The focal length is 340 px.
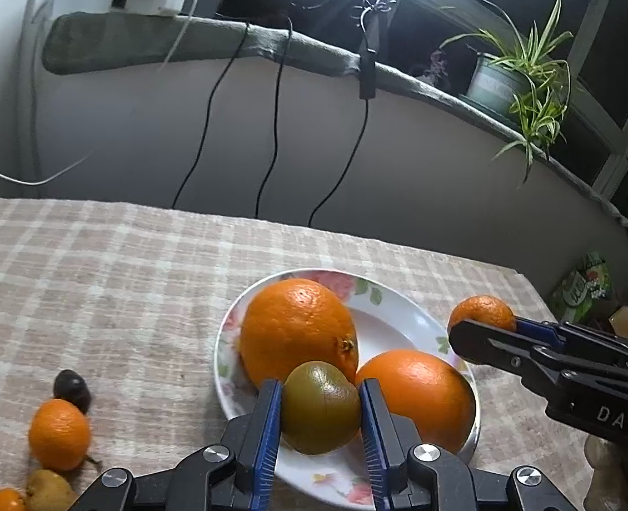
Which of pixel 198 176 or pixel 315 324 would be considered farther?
pixel 198 176

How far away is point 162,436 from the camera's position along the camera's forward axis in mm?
153

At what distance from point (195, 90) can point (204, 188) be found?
140 mm

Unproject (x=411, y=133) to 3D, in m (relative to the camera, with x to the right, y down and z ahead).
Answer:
(0.138, -0.179, 0.458)

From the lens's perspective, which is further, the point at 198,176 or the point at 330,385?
the point at 198,176

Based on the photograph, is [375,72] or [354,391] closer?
[354,391]

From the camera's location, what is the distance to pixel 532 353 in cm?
12.3

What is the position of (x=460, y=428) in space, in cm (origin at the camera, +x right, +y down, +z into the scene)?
(7.2, 8.3, 13.9)

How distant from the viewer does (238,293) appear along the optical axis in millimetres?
263

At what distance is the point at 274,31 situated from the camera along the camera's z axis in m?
0.360

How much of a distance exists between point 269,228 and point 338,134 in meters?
0.182

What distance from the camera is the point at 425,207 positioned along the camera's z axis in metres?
0.536

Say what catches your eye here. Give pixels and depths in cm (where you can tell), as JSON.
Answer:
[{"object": "window ledge", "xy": [272, 43]}, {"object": "plate", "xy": [397, 300], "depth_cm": 26.7}, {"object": "potted spider plant", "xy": [522, 80], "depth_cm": 44.6}]

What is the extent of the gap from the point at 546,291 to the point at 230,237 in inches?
31.91

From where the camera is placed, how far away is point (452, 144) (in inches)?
18.70

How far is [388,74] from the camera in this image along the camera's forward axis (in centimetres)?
40.8

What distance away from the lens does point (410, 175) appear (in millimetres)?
497

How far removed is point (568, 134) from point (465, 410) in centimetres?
182.4
